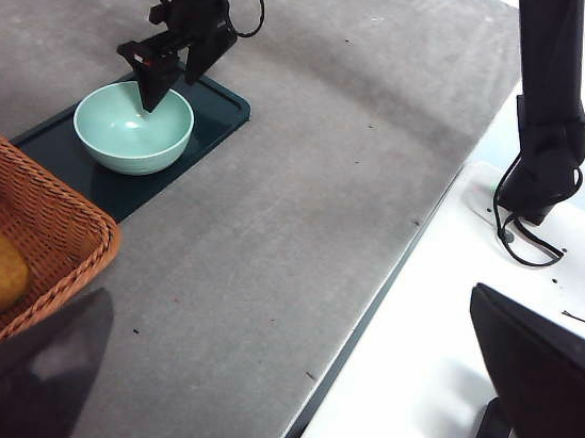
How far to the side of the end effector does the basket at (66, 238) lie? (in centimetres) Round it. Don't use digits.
Twenty-one centimetres left
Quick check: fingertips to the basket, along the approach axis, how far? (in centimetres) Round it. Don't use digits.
Thirty centimetres
